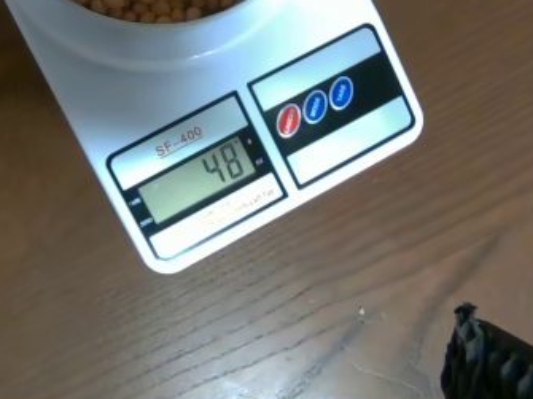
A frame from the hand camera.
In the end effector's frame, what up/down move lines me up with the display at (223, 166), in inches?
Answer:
You'd move 1.3 inches down.
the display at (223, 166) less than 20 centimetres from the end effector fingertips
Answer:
yes
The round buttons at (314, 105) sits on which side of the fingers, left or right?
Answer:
My answer: right.
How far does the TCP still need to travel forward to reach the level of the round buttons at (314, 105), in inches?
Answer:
6.3 inches in the pointing direction.
